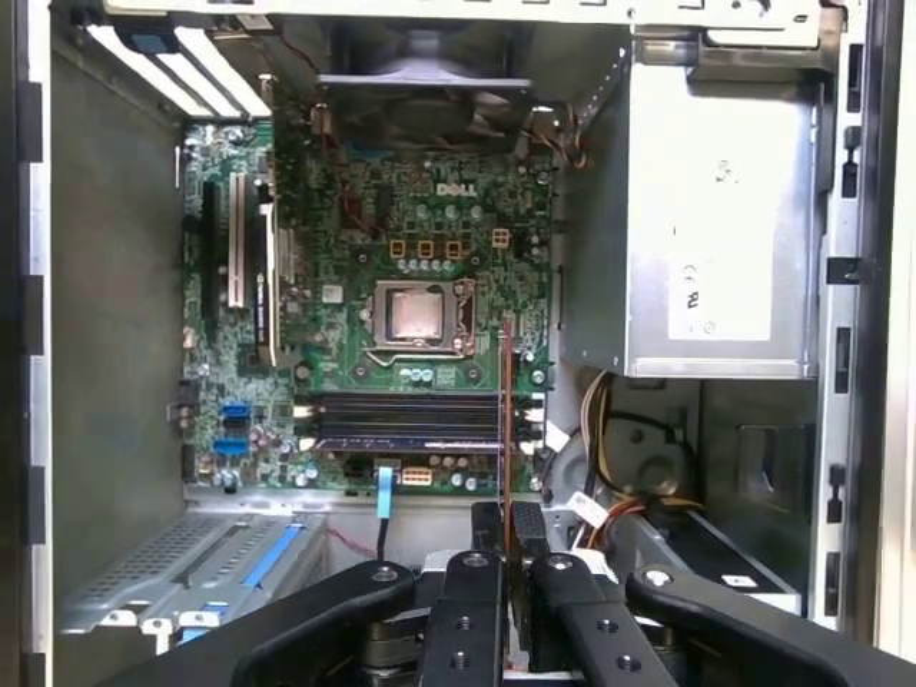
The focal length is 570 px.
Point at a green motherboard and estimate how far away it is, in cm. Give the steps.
Pixel: (408, 258)
Endpoints: (184, 300), (548, 312)
Apparent span = sqrt((548 - 184)^2 + (312 - 300)^2) = 364 px
True span ≈ 24.3 cm
Depth = focal length * true span / apparent span = 570 * 24.3 / 364 = 38.1 cm
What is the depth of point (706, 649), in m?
0.094
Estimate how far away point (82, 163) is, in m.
0.280
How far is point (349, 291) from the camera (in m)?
0.377
